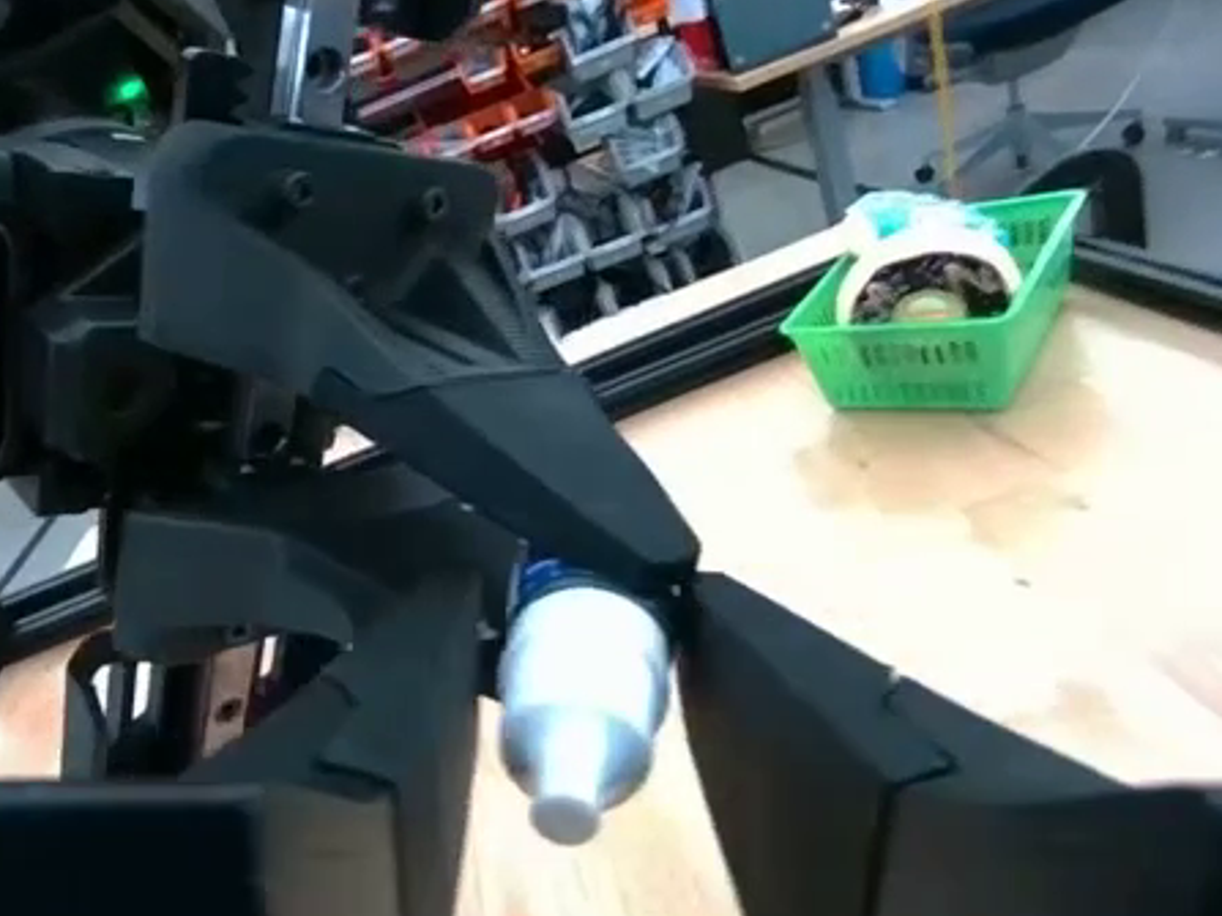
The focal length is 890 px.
Q: Is the breadth of the small bottle at (583, 657) smaller than 1 inch? Answer yes or no.
A: yes
Q: the depth at the small bottle at (583, 657) (inches)? Leave out the unit.
A: 3.3
